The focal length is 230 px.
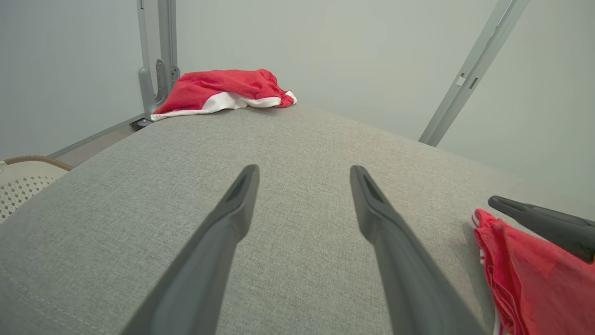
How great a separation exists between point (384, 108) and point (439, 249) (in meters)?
0.562

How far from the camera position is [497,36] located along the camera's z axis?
1.883 ft

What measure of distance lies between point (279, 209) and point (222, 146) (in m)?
0.124

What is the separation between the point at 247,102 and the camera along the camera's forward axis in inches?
15.76

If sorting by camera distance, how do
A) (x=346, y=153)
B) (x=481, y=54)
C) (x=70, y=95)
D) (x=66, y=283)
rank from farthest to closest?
(x=481, y=54) → (x=70, y=95) → (x=346, y=153) → (x=66, y=283)

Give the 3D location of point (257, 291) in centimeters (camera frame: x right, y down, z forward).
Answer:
(-3.1, 10.5, 17.8)

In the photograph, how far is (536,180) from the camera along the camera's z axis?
72.1cm

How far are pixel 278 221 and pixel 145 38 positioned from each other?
0.751 metres

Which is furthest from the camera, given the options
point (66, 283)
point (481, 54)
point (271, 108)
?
point (481, 54)

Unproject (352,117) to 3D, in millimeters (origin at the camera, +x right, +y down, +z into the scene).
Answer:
(189, -143, 763)

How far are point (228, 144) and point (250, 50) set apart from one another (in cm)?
53.8

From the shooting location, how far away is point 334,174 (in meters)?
0.303

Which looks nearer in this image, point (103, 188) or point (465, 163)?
point (103, 188)

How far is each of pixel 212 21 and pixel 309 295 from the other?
0.807 meters

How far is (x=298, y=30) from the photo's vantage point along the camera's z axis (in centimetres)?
67.0

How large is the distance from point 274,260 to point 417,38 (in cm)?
69.2

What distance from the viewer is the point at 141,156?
0.862 feet

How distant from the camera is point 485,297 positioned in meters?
0.216

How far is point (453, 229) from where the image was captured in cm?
28.3

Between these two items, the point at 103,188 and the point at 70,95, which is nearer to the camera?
the point at 103,188

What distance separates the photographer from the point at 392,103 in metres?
0.715

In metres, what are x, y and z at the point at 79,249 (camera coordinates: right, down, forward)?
(-0.173, 0.072, 0.173)

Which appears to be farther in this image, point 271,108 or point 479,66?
point 479,66
